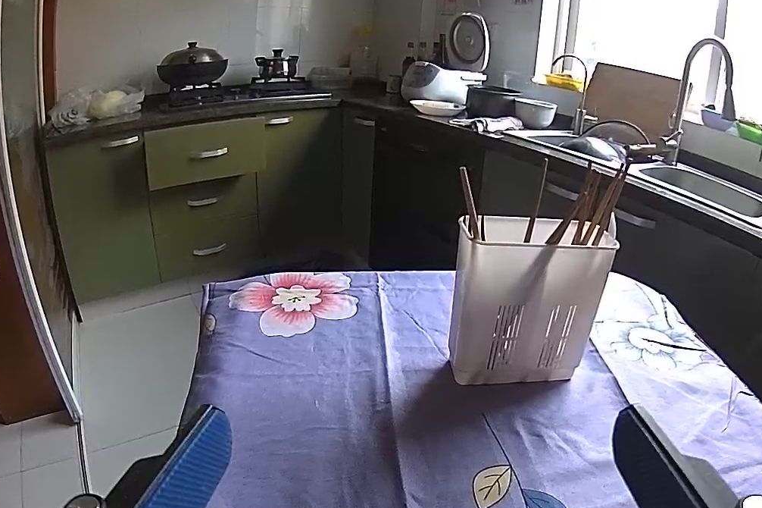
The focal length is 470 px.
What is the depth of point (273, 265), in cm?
214.7
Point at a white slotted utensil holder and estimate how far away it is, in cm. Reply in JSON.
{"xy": [532, 301], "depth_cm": 42.3}
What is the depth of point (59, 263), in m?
1.470
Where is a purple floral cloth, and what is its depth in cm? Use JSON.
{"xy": [350, 468], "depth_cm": 36.2}
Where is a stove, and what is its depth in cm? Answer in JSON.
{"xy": [229, 94], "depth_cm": 185.0}
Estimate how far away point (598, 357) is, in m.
0.523
